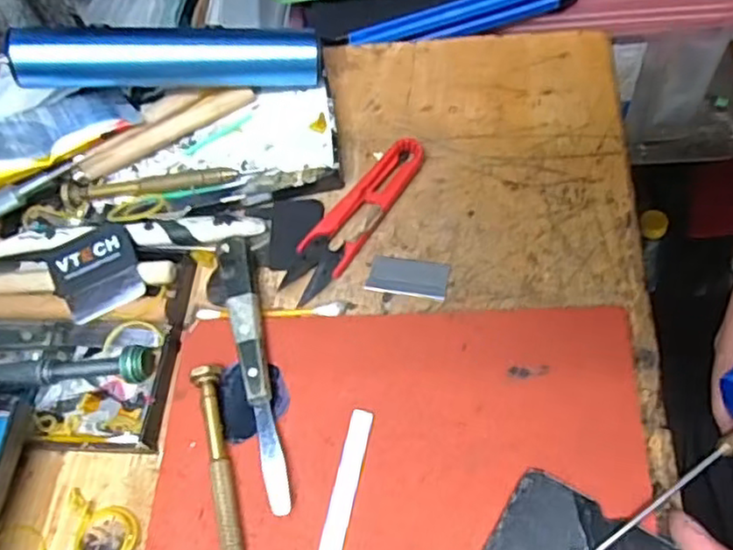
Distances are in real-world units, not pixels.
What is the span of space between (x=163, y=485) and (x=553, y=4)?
34.4 cm

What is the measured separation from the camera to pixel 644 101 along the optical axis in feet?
1.605

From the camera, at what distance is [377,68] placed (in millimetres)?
387

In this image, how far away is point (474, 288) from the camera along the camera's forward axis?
31.6 centimetres

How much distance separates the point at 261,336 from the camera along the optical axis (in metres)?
0.308

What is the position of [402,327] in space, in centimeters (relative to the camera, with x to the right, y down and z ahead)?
(1.7, 2.4, 30.8)

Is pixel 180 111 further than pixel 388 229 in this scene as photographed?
Yes

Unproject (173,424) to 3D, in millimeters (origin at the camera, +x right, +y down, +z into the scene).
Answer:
(-86, 67, 306)

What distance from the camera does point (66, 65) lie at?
1.141 ft

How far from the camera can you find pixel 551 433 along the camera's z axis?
0.901ft

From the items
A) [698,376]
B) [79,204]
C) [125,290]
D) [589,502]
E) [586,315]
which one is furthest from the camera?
[698,376]

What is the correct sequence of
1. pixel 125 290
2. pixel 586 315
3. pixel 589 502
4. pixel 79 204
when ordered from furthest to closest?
pixel 79 204
pixel 125 290
pixel 586 315
pixel 589 502

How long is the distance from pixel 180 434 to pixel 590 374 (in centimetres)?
18.1

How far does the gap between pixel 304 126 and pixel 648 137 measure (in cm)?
30.8

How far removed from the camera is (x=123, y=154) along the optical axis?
14.68 inches

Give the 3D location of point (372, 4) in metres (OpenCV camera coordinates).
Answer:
(0.004, -0.173, 0.432)

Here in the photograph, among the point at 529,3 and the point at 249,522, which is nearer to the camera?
the point at 249,522

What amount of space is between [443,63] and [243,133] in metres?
0.119

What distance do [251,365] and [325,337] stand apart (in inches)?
1.38

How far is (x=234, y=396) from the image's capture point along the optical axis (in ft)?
0.993

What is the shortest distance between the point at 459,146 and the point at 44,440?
24.1 cm

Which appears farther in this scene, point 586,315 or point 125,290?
point 125,290

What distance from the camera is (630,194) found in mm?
323
